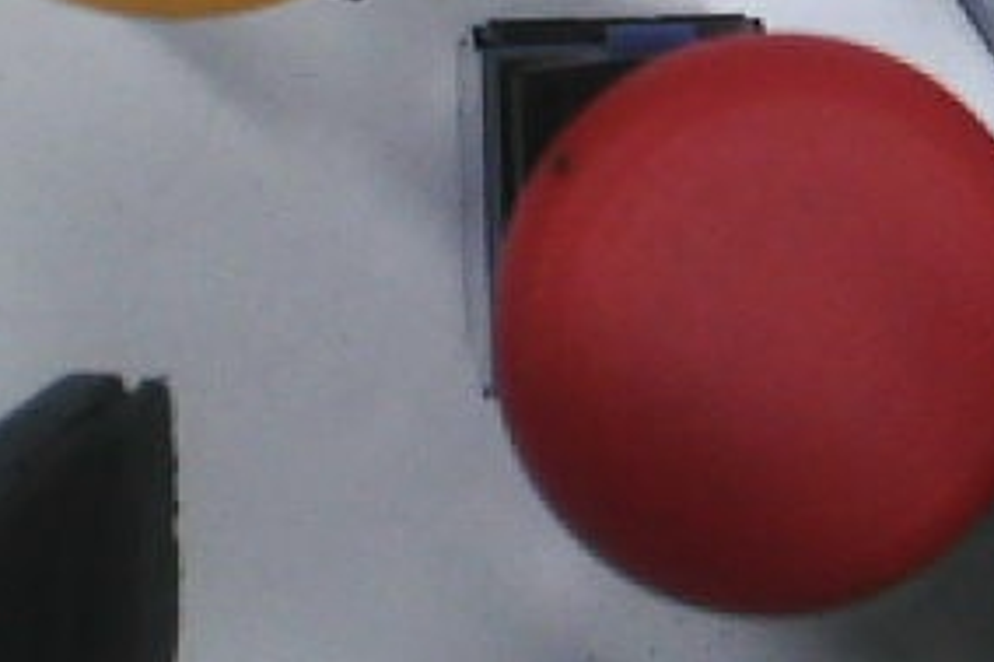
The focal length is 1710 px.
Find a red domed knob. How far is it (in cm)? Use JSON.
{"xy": [775, 323], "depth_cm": 11.2}
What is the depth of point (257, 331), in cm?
17.9
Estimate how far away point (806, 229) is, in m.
0.11
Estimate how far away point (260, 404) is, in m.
0.18
